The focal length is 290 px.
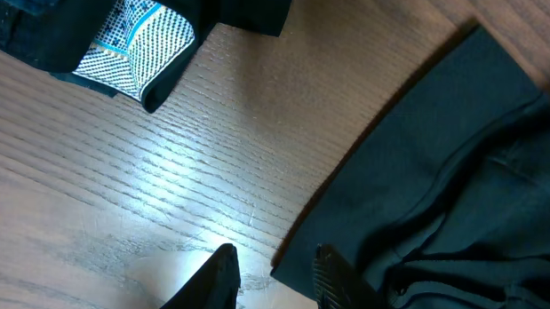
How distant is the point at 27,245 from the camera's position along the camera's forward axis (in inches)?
7.19

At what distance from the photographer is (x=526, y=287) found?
209 millimetres

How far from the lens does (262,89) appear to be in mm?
173

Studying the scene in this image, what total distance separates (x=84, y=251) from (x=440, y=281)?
0.246m

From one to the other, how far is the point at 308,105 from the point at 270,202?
7.0 centimetres

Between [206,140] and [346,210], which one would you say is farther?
[346,210]

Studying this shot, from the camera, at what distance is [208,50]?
16.2cm

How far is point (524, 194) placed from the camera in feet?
0.575

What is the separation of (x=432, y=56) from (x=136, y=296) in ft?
0.847

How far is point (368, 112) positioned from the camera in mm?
186

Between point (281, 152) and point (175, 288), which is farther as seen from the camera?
point (175, 288)

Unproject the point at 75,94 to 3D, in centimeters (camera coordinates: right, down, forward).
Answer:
(-11.1, -3.3, 16.0)

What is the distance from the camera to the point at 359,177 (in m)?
0.194

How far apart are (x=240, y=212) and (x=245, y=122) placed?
62 mm

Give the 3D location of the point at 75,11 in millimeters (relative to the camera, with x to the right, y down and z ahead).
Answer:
(-74, -53, 107)

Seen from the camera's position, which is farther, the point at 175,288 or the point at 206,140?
the point at 175,288

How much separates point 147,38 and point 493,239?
9.87 inches

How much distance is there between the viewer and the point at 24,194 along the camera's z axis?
17.3cm

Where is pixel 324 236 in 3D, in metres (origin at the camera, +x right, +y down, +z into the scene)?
(0.036, 0.059, 0.206)

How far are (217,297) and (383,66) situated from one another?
0.162 metres

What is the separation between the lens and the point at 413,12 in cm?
17.1
